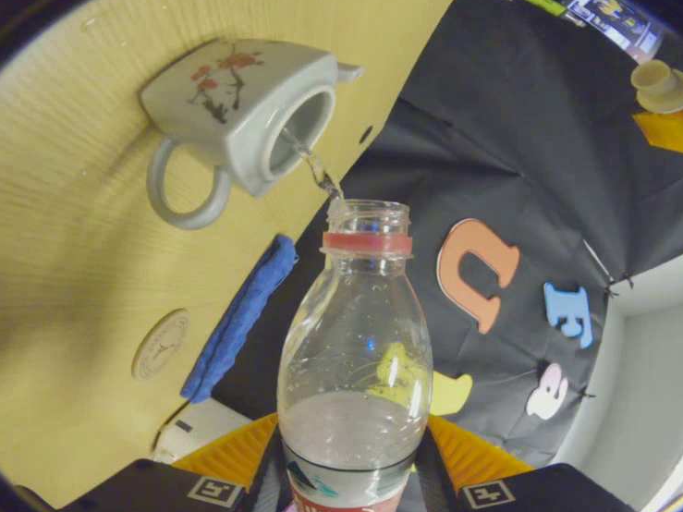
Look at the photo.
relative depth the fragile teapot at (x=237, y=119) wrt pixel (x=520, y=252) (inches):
-33.1
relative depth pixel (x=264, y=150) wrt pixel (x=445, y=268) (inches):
-28.2
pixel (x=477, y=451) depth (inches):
3.2
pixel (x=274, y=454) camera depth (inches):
3.7
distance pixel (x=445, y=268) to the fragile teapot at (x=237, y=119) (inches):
31.8
